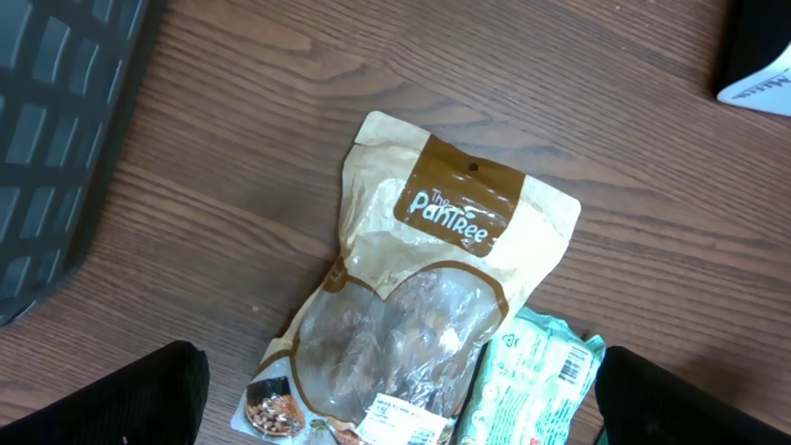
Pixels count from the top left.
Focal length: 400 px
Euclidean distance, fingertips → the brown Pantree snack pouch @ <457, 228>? 164 mm
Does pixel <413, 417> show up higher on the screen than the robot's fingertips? no
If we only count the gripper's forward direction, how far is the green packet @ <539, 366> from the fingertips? 129 mm
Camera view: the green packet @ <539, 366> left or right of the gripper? right
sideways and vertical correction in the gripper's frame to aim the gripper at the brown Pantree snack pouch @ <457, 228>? right: 39 mm / down: 41 mm
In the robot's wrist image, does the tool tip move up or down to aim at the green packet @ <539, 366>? down
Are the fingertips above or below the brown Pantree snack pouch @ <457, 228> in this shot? below
